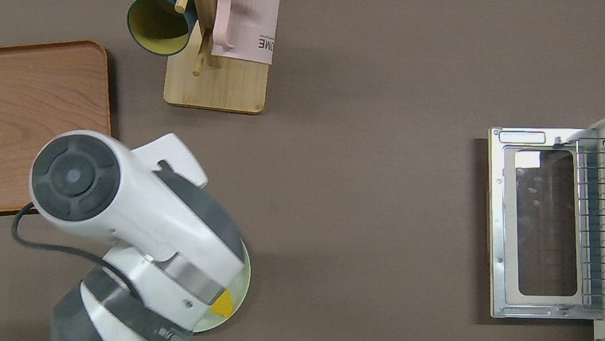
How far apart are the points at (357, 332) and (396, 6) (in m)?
0.528
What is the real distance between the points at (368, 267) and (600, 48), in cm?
51.9
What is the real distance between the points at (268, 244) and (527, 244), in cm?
40.2
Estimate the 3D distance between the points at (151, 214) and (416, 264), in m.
0.550
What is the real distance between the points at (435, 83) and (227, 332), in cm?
51.8
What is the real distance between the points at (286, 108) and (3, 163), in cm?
45.4
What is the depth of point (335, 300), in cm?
84.4
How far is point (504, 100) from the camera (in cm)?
87.5
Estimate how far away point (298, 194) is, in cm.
85.5
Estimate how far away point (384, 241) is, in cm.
85.2
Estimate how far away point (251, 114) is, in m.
0.871
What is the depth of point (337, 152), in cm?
86.8
